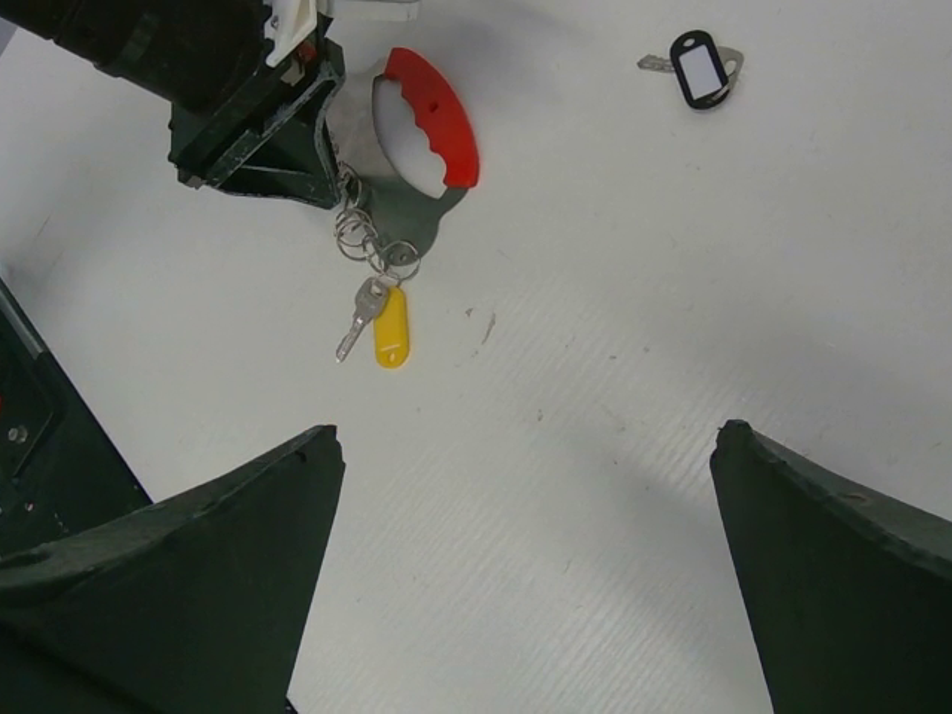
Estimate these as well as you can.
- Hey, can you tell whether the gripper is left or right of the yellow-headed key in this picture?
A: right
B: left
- A
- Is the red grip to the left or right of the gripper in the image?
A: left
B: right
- A
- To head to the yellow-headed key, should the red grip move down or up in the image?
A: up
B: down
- B
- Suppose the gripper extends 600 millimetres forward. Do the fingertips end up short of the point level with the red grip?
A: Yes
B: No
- B
